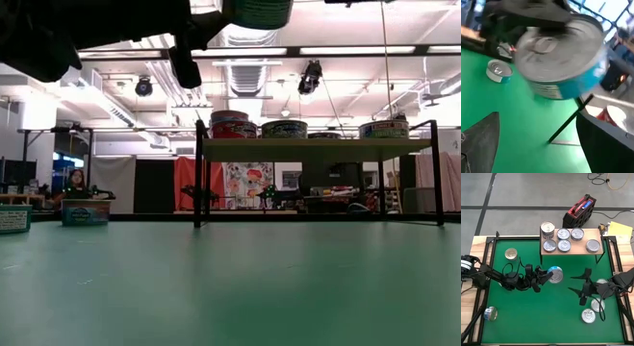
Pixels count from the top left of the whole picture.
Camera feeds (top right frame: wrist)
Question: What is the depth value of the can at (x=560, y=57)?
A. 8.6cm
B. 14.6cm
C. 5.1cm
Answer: B

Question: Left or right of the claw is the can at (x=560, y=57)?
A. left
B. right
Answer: B

